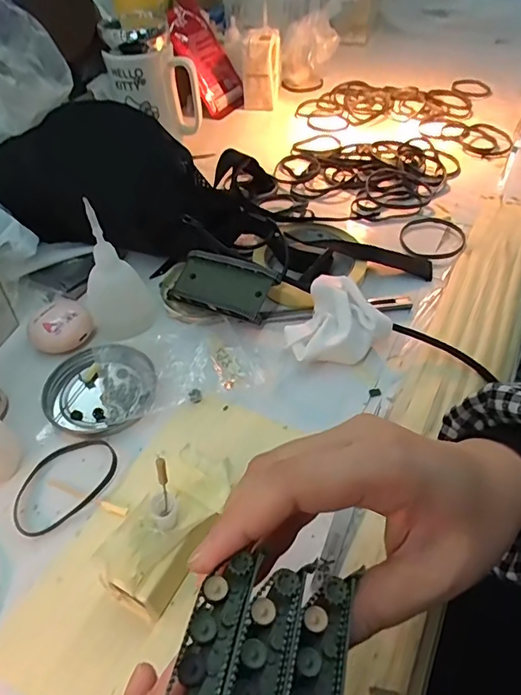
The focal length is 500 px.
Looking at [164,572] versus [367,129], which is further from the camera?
[367,129]

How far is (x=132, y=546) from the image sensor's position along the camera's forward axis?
258 millimetres

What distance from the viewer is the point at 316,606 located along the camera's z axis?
6.60 inches

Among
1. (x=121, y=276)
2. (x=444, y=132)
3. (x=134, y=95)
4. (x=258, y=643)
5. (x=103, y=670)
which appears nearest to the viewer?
(x=258, y=643)

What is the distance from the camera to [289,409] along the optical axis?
351 mm

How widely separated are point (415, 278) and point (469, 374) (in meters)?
0.115

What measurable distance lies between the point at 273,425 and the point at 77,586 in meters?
0.151

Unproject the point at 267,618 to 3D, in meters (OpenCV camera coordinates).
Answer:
(0.002, 0.088, 0.163)

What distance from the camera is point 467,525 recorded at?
18.8 cm

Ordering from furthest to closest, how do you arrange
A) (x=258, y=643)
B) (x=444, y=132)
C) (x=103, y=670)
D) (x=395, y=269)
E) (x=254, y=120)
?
(x=254, y=120)
(x=444, y=132)
(x=395, y=269)
(x=103, y=670)
(x=258, y=643)

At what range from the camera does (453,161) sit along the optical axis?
0.582 m

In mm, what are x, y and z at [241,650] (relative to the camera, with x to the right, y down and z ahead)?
(-6, 94, 155)

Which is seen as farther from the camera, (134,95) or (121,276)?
(134,95)

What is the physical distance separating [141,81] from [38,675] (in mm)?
539

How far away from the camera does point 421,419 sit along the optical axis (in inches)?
13.29

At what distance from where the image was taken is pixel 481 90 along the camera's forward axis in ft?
2.356

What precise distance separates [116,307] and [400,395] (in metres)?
0.221

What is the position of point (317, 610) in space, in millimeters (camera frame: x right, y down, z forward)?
(19, 87, 167)

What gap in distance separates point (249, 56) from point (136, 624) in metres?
0.661

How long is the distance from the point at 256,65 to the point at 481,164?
12.45 inches

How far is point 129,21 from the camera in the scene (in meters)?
0.556

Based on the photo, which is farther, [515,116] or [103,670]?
[515,116]

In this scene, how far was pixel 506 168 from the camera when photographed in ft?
1.866
